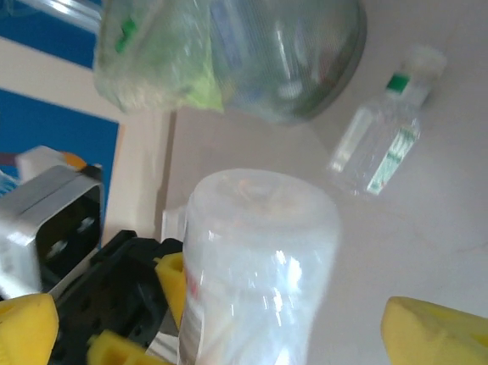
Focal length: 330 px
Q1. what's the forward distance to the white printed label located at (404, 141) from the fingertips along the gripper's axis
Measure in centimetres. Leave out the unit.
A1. 26.8

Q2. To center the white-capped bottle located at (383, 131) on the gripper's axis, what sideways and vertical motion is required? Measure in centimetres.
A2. right: 17.2 and down: 2.6

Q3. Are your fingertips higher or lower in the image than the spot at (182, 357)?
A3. higher

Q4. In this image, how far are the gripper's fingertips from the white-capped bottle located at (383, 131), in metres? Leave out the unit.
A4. 0.323

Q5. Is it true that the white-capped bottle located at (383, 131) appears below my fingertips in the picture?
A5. no

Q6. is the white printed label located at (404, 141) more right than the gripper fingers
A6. yes

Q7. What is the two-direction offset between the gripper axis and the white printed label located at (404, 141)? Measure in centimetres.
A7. right: 19.5 and down: 3.6

